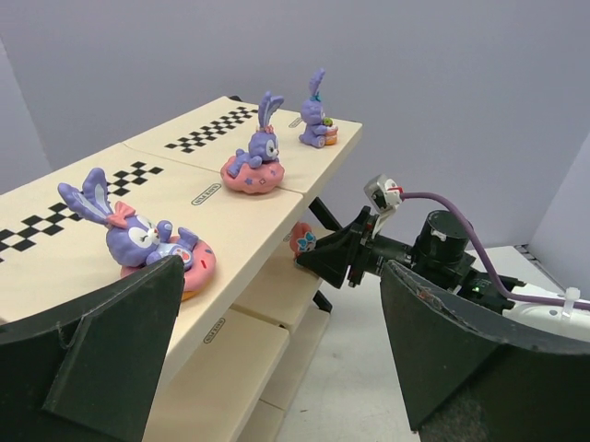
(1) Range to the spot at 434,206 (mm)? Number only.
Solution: 920
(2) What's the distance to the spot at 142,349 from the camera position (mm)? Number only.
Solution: 111
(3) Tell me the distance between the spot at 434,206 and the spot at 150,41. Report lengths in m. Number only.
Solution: 0.727
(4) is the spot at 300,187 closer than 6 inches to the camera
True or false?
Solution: False.
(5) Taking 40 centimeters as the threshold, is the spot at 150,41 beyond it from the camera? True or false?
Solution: True.
